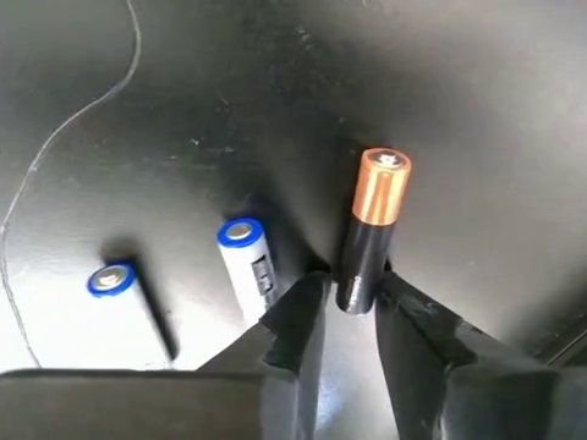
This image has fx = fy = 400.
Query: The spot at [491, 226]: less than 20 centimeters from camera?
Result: yes
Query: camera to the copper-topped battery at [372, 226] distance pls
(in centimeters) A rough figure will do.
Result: about 9 centimeters
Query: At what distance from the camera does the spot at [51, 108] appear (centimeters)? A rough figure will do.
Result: about 7 centimeters
